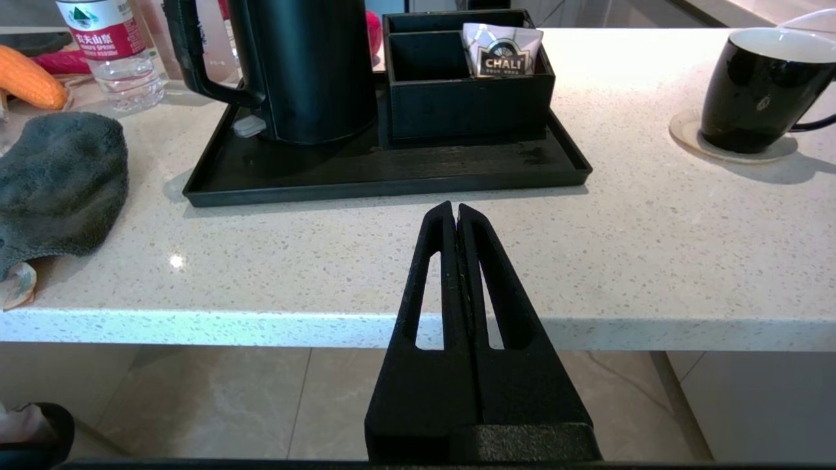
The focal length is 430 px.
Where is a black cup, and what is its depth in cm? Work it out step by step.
Position in the image: (757, 85)
Edges: (750, 153), (788, 29)
Size in the image = √((788 - 750)² + (153 - 29)²) = 130 px
Actual size ≈ 12.1 cm
Distance from the camera = focal length · actual size / size in the image = 430 · 12.1 / 130 = 40.0 cm
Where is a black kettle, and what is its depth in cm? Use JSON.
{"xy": [307, 65], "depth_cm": 38.8}
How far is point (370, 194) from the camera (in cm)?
38.1
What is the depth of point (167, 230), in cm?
35.0
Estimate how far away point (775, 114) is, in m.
0.391
